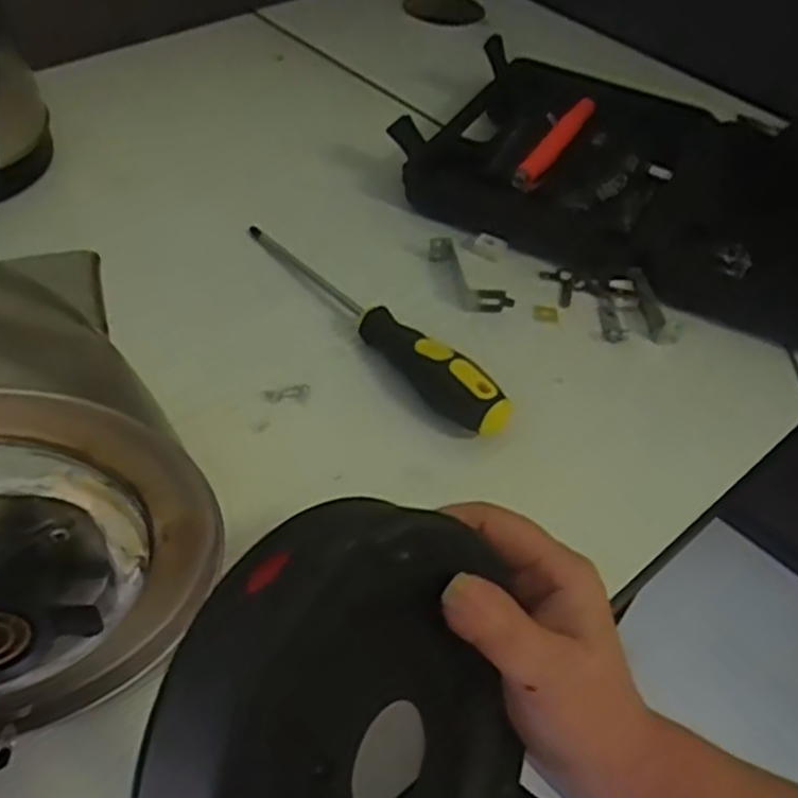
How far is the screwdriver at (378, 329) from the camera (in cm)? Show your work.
Opposite edges: (250, 236), (512, 410)
Physical size parallel to the image plane ≈ 17.9 cm
Size in pixels = √((512 - 250)² + (410 - 236)²) = 315 px
Focal length ≈ 790 px
Distance from the camera = focal length × physical size / size in pixels = 790 × 17.9 / 315 = 44.9 cm
